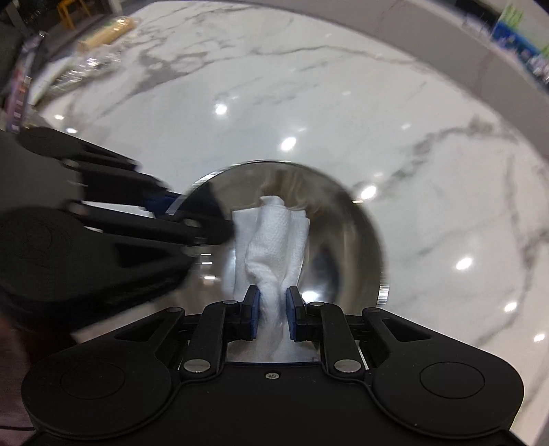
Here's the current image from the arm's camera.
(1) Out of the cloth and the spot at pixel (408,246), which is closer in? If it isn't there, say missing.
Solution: The cloth, it seems.
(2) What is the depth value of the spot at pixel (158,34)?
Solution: That's 333 mm.
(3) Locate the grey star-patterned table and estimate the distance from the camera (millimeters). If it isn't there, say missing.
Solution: missing
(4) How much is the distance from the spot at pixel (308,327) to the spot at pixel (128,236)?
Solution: About 78 mm, straight-line.
